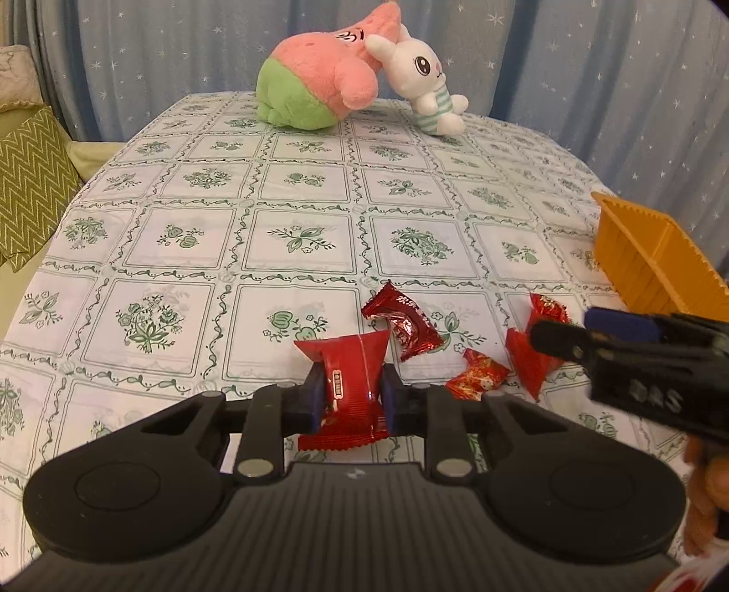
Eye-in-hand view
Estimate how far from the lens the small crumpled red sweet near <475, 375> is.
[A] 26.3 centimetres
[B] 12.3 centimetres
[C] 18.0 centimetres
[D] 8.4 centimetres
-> [C] 18.0 centimetres
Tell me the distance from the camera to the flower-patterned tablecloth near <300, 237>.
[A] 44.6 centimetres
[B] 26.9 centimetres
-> [B] 26.9 centimetres
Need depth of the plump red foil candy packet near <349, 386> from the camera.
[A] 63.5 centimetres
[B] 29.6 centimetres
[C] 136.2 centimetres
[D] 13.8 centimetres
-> [D] 13.8 centimetres
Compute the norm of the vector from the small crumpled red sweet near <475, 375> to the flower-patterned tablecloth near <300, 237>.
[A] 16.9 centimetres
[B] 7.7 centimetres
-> [A] 16.9 centimetres
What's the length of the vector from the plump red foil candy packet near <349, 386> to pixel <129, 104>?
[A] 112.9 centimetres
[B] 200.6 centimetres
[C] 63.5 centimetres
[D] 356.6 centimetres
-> [A] 112.9 centimetres
